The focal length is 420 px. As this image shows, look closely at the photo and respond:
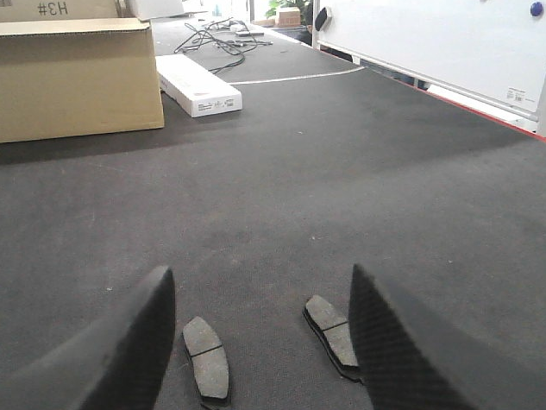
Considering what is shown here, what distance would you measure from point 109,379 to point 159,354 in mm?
34

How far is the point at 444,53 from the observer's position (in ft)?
4.02

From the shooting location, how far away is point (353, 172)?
81.0 centimetres

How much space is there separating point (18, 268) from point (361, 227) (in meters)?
0.48

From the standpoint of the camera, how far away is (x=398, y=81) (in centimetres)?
138.2

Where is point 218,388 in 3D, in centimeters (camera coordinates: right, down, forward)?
(-5.0, 16.7, 39.6)

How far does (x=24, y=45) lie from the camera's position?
0.84 meters

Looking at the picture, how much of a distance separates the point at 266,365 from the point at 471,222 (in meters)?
0.40

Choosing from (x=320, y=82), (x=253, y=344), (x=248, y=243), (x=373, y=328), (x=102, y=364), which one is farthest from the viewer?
(x=320, y=82)

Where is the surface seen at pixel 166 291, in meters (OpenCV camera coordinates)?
(-0.029, 0.023, 0.115)

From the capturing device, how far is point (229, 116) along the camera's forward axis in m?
1.09

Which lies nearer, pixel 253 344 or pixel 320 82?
pixel 253 344

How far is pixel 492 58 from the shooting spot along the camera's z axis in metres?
1.07

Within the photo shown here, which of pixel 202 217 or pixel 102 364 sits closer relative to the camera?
pixel 102 364

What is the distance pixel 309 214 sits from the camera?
67.7cm

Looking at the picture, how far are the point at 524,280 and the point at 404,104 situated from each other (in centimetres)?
73.1

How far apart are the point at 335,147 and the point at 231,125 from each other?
0.900 ft

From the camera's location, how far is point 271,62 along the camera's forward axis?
1.67 meters

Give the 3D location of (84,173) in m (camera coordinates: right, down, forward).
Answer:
(-0.361, -0.060, 0.812)

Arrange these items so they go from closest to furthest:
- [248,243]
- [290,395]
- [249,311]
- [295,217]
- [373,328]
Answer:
[373,328], [290,395], [249,311], [248,243], [295,217]

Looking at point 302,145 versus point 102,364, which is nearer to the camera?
point 102,364

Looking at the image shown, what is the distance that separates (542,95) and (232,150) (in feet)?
2.30

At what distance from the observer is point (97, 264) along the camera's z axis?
0.57m
